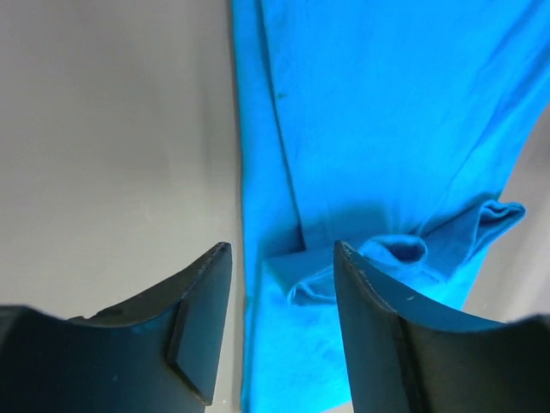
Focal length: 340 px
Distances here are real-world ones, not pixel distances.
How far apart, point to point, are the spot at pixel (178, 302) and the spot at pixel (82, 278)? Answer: Approximately 5.0 inches.
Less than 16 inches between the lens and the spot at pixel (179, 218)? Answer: Yes.
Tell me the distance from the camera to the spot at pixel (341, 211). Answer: Close to 8.3 inches.
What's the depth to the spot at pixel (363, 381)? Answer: About 3.6 inches.
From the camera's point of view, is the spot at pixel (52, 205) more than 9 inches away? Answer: No.
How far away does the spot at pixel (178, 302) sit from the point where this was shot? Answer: 3.2 inches from the camera.
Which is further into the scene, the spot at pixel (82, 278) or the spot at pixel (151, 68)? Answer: The spot at pixel (82, 278), it's more distant.
